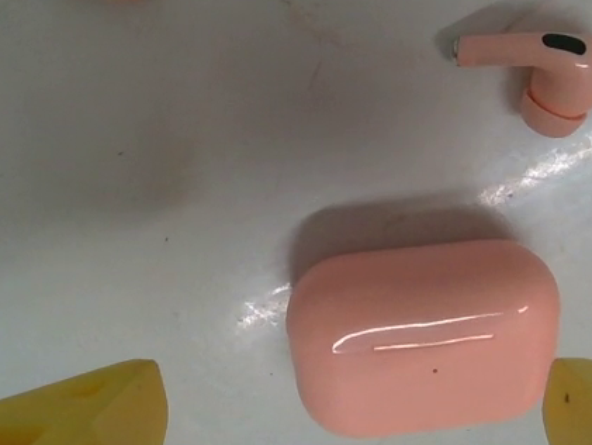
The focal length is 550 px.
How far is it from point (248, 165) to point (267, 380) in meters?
0.058

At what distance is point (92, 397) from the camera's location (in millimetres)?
83

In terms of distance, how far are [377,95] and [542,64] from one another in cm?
3.3

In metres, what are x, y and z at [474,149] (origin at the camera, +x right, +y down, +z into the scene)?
(0.039, -0.016, 0.118)

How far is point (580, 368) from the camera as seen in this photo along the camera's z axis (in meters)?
0.081

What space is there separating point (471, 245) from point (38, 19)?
10.0 cm

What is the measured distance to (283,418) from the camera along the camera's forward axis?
15.0 centimetres

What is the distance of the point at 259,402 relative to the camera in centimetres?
14.7

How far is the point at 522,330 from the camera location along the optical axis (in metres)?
0.115

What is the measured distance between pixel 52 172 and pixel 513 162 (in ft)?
0.329

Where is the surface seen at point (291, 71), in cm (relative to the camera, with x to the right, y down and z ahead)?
(-0.1, -3.1, 11.2)

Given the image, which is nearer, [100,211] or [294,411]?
[100,211]

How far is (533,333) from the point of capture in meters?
0.116

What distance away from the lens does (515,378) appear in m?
0.119

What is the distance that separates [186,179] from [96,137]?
0.020 metres

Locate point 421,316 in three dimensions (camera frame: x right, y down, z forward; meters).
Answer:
(0.026, 0.019, 0.113)

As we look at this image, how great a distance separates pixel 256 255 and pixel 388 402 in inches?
1.71

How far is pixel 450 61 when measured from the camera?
0.361 feet

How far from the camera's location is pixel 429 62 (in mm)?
110

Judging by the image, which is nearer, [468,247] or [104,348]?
[468,247]
